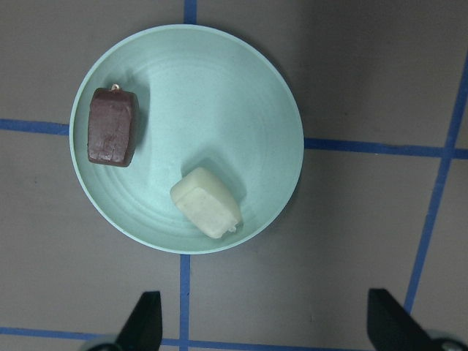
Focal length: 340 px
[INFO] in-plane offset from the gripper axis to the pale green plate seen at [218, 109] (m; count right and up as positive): (-0.028, 0.102)
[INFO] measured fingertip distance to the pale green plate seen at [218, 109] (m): 0.183
